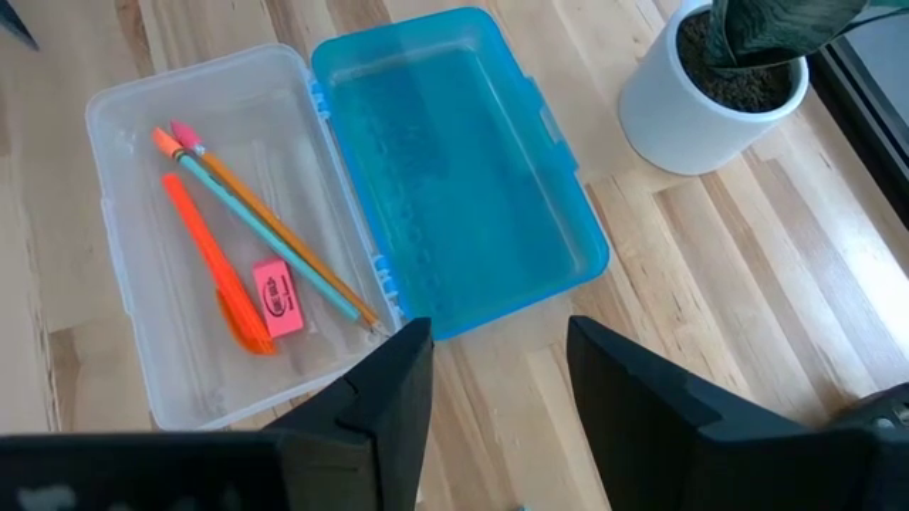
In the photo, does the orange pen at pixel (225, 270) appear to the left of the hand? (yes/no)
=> Yes.
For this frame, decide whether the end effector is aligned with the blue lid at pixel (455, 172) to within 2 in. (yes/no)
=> Yes.
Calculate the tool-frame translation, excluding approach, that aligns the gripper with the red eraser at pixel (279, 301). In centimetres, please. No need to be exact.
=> The sideways and vertical offset from the gripper's axis to the red eraser at pixel (279, 301) is 12 cm to the left and 7 cm down.
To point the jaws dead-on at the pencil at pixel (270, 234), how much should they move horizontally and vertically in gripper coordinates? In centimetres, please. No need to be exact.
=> Aligning the claw with the pencil at pixel (270, 234) in the end effector's frame takes 13 cm to the left and 3 cm down.
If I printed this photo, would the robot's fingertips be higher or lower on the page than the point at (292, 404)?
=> In the photo, the robot's fingertips appear higher than the point at (292, 404).
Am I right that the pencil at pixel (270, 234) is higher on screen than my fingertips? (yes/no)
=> Yes.
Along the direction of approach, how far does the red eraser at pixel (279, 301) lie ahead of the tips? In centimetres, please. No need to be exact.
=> 15 cm more.
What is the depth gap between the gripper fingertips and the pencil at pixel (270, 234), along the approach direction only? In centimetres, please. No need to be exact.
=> 18 cm forward.
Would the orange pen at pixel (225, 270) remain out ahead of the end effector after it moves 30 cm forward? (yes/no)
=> No.
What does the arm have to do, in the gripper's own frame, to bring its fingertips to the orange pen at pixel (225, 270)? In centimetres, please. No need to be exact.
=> The hand-frame displacement from the fingertips to the orange pen at pixel (225, 270) is 16 cm to the left, 5 cm down and 16 cm forward.
